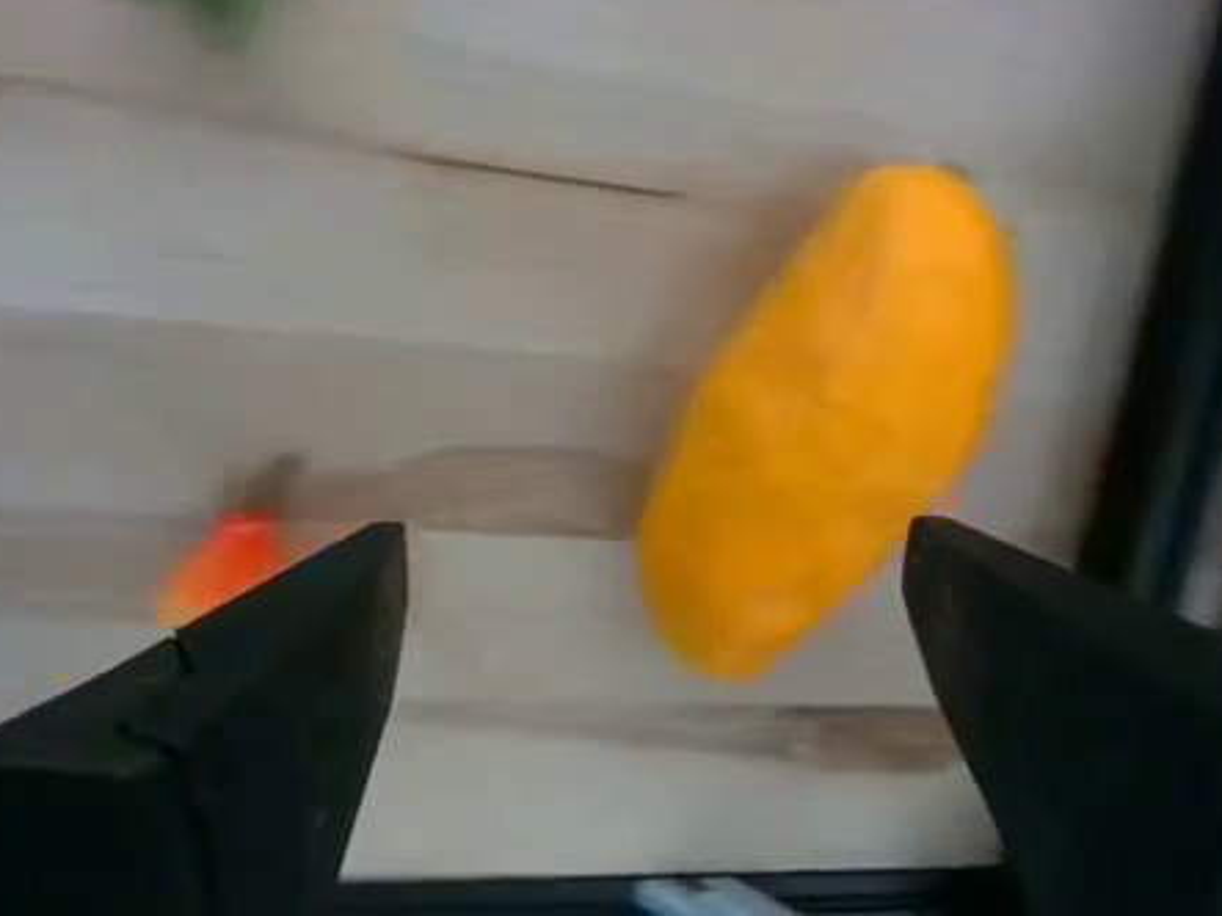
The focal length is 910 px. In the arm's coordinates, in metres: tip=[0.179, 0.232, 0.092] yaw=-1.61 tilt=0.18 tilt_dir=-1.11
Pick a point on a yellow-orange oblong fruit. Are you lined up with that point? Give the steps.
Yellow-orange oblong fruit: pixel (826, 420)
Spot straight below the gripper: (570, 374)
Gap right in the picture: about 0.045 m
Gap up in the picture: about -0.001 m
Picture right, in the arm's axes = (cos(yaw), sin(yaw)) = (cos(-1.61), sin(-1.61)) = (-0.039, -0.999)
Picture up, in the arm's axes = (-sin(yaw), cos(yaw)) = (0.999, -0.039)
Move = gap right * picture right + gap up * picture up = 0.045 * (-0.039, -0.999) + (-0.001) * (0.999, -0.039) = (-0.003, -0.045) m
Goal = tip + move = (0.179, 0.232) + (-0.003, -0.045) = (0.176, 0.187) m
Length of the move = sqrt((-0.003)^2 + (-0.045)^2) = 0.045 m
Lined up (within 0.02 m)? 0.045 >= 0.02, so no
